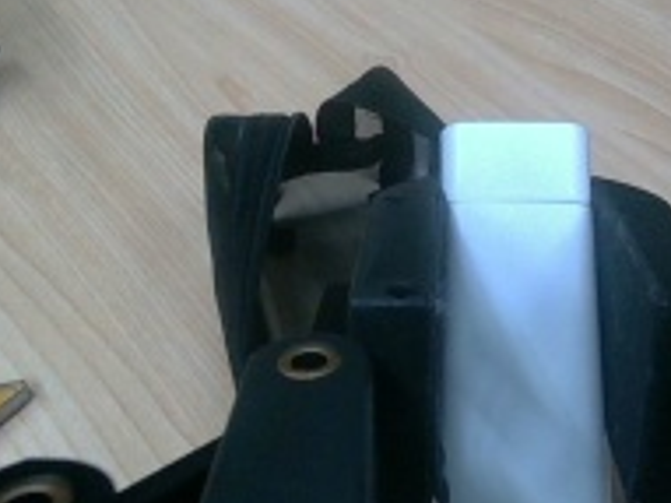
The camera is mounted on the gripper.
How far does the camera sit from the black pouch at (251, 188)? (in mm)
204 millimeters.
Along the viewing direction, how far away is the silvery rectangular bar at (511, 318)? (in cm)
9.2 centimeters.
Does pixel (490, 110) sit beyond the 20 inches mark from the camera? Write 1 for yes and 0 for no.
0
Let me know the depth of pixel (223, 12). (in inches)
13.8 inches.
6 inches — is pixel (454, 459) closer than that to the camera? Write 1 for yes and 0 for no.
1
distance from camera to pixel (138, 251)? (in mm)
279 millimeters.
